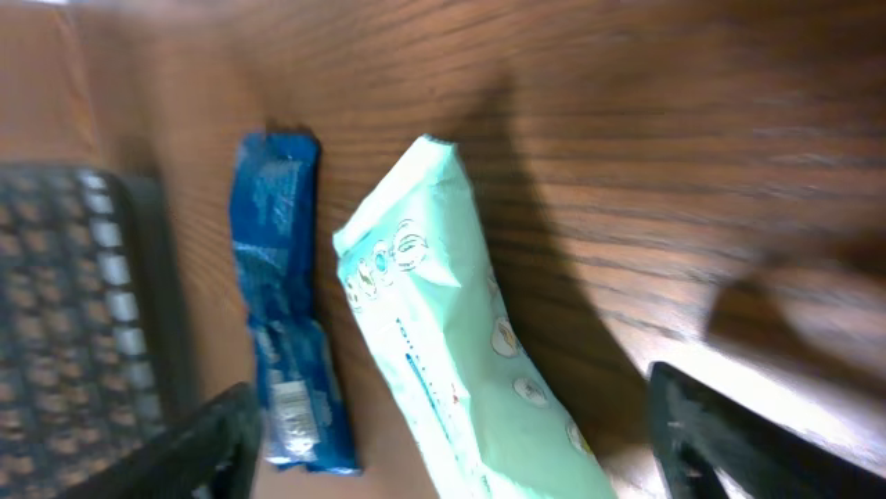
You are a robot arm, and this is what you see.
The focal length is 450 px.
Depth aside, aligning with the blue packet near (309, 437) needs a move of 0.066 m left and 0.109 m down.
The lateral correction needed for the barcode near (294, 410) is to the left.
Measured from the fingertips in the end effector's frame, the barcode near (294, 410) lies 0.072 m left, 0.095 m down and 0.096 m forward.
